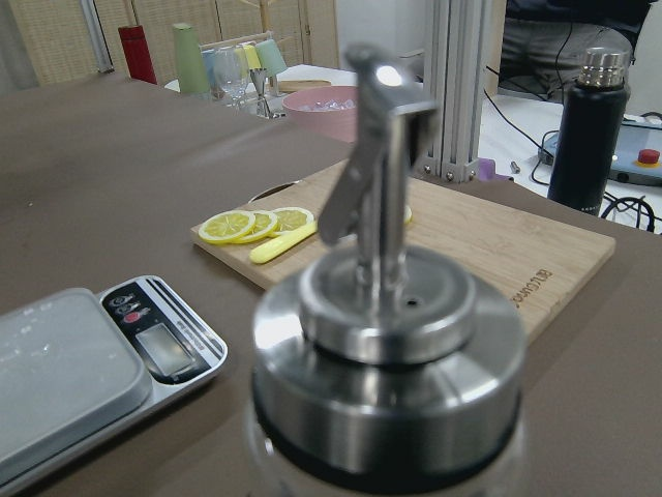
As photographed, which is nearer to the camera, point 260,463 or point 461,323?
point 461,323

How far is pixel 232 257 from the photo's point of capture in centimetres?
44.0

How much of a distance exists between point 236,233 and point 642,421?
345 millimetres

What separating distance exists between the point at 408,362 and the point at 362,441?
0.092ft

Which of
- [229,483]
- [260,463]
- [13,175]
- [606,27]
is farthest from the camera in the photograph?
[606,27]

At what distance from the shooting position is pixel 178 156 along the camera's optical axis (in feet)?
2.36

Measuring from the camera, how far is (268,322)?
0.17m

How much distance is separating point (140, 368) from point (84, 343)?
5.3cm

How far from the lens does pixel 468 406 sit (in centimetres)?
15.0

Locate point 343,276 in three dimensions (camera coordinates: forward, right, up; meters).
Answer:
(0.172, 0.004, -0.011)

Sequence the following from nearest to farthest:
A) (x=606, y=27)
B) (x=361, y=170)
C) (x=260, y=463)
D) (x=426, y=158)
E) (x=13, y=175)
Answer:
(x=361, y=170) < (x=260, y=463) < (x=426, y=158) < (x=13, y=175) < (x=606, y=27)

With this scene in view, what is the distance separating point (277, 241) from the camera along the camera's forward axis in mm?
437

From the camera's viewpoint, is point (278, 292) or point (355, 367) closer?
point (355, 367)

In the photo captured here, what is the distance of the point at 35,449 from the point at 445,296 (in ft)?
0.78

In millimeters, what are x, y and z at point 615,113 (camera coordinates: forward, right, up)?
(585, 348, 164)

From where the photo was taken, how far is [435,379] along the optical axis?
6.00 inches

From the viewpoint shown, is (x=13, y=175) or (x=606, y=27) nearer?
(x=13, y=175)

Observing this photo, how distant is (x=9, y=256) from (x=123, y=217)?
0.395 ft

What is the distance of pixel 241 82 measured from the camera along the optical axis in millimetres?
1137

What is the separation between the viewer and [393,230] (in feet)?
0.51

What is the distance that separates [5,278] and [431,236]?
1.364 feet

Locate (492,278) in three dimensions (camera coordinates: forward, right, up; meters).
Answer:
(0.381, 0.128, -0.025)

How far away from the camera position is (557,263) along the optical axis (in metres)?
0.39
